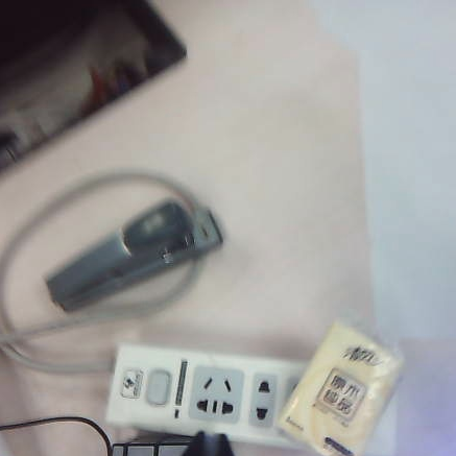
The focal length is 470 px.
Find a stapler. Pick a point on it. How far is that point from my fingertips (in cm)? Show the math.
Where the fingertips would meet: at (210, 441), depth ~ 9.5 cm
Stapler: at (166, 237), depth ~ 32.9 cm
Forward = object depth - fingertip depth = 32.9 - 9.5 = 23.4 cm
Right of the fingertips ~ -5.4 cm
Down from the fingertips ~ -4.8 cm
Distance = sqrt(forward**2 + right**2 + down**2) = sqrt(23.4**2 + (-5.4)**2 + (-4.8)**2) = 24.5 cm
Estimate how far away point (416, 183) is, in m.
0.40
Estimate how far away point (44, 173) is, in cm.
40.0
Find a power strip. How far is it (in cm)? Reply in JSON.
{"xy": [168, 390], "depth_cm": 32.3}
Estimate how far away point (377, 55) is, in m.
0.43
